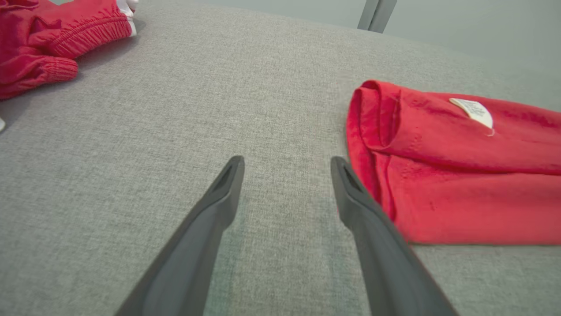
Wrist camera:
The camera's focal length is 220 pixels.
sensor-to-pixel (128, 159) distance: 0.13 m
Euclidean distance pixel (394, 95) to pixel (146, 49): 0.22 m
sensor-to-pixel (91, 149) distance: 0.13 m
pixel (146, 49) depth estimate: 0.20 m
